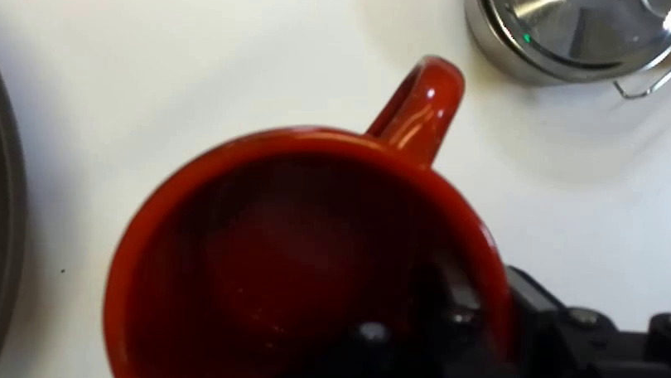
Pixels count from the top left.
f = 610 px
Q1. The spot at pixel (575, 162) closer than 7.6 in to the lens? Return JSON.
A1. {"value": false}

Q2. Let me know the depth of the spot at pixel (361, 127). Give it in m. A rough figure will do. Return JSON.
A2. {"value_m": 0.31}

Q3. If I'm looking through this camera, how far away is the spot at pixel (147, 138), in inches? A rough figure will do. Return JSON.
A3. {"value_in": 12}

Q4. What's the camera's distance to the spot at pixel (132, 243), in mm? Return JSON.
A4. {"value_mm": 139}

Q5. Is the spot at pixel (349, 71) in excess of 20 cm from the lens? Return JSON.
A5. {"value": true}

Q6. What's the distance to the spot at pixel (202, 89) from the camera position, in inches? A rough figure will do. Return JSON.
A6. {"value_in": 12}

